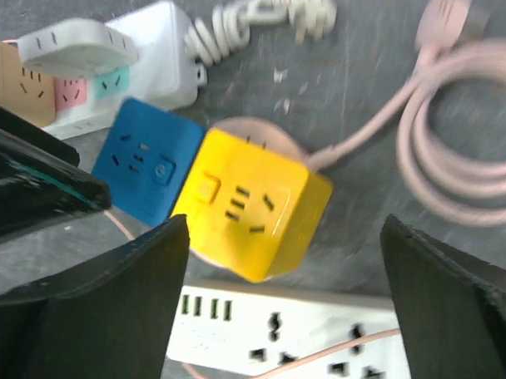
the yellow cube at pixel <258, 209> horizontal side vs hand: left
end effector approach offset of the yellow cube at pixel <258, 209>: 0.015 m
